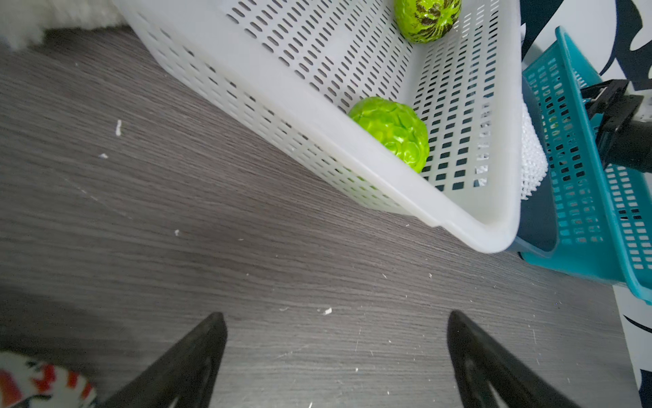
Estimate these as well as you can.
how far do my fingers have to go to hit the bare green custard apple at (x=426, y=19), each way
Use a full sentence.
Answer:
The three-part move needed to put the fingertips on the bare green custard apple at (x=426, y=19) is 4.2 inches right, 5.5 inches up and 9.8 inches forward.
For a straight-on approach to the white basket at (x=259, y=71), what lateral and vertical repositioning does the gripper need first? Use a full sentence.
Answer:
Centering the claw on the white basket at (x=259, y=71) means moving it 0.9 inches left and 3.5 inches up.
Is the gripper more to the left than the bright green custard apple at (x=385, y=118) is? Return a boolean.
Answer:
True
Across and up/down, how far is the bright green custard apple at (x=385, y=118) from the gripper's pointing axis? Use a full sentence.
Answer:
The sideways and vertical offset from the gripper's axis to the bright green custard apple at (x=385, y=118) is 1.5 inches right and 2.5 inches up.
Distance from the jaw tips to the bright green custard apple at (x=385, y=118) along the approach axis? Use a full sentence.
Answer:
To be level with the bright green custard apple at (x=385, y=118), the gripper must still advance 3.9 inches.
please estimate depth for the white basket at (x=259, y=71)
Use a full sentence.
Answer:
The distance from the camera to the white basket at (x=259, y=71) is 2.9 inches.
